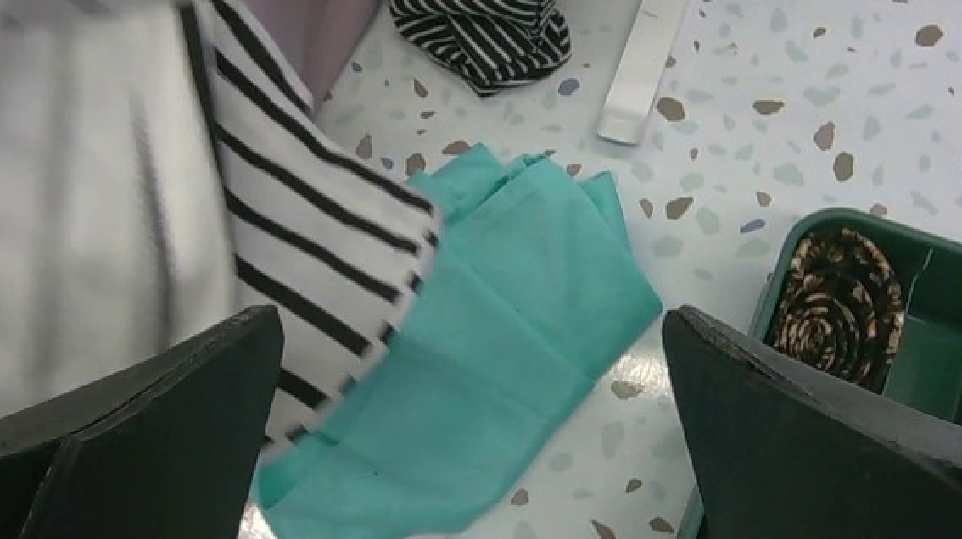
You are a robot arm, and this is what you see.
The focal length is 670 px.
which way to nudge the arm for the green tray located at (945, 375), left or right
right
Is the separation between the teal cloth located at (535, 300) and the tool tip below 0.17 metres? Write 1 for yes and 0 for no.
0
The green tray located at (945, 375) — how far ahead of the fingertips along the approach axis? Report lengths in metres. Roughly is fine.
0.10 metres
